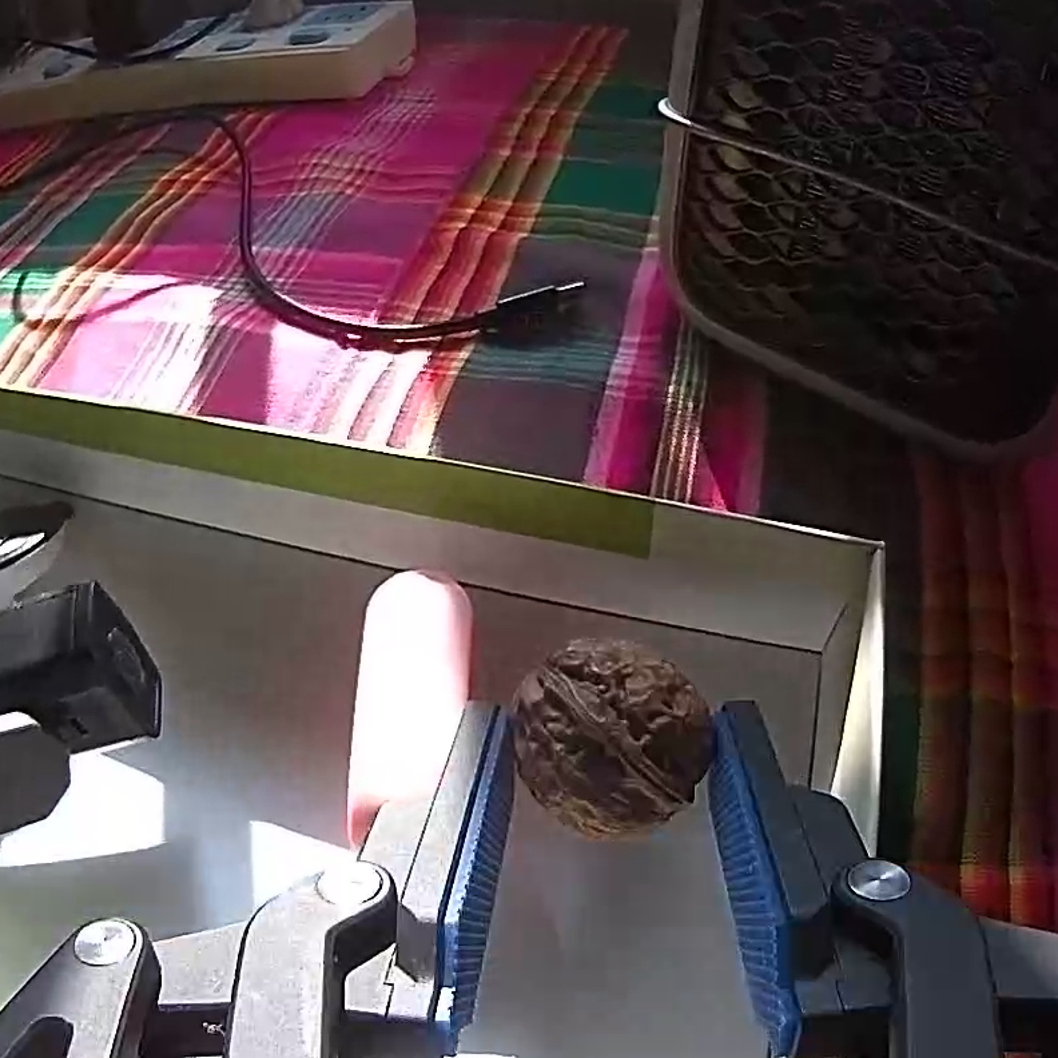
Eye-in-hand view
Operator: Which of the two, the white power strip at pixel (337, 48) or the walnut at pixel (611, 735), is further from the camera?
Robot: white power strip
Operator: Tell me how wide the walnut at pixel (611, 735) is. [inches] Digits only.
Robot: 1.1
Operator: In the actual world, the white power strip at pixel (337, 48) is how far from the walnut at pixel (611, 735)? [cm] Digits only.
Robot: 32.3
